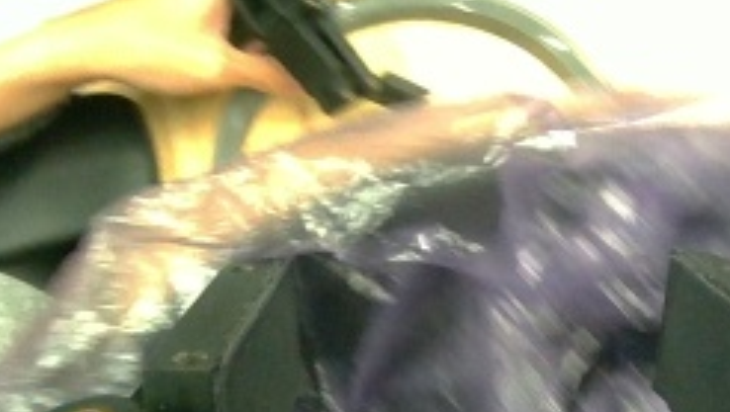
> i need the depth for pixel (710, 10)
approximately 424 mm
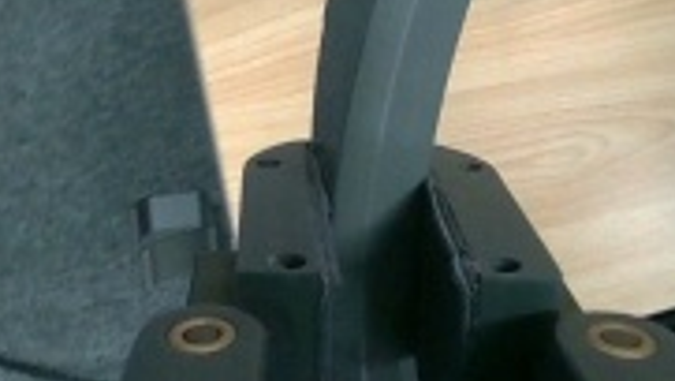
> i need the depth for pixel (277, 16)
approximately 337 mm
